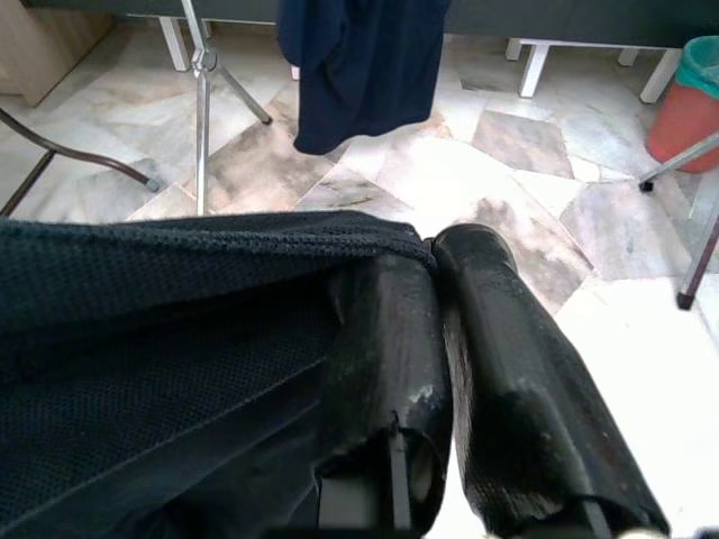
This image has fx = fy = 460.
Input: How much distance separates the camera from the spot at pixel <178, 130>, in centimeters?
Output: ~127.8 cm.
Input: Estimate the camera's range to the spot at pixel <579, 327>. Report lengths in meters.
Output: ~0.903 m.
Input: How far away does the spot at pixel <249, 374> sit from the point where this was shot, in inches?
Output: ~3.4 in.
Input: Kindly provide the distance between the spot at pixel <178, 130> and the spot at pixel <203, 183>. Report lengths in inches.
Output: ~14.5 in.
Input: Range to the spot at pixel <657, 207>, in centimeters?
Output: ~111.3 cm.
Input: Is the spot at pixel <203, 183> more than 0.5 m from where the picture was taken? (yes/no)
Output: Yes.
